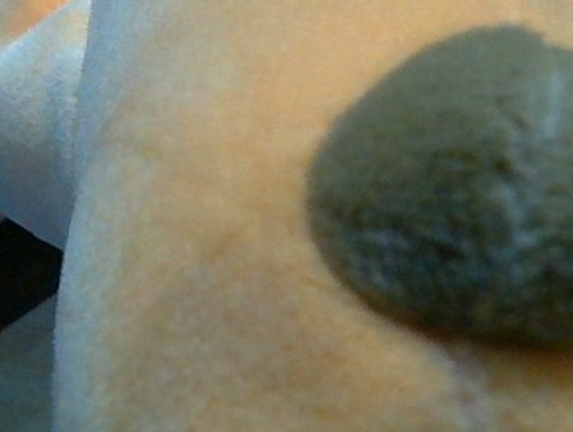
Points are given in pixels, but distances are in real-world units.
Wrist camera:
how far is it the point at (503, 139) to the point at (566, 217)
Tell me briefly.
Roughly 8 millimeters in a straight line.
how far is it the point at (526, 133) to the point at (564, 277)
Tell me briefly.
Roughly 12 millimeters in a straight line.
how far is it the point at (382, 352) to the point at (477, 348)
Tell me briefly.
Roughly 7 millimeters in a straight line.
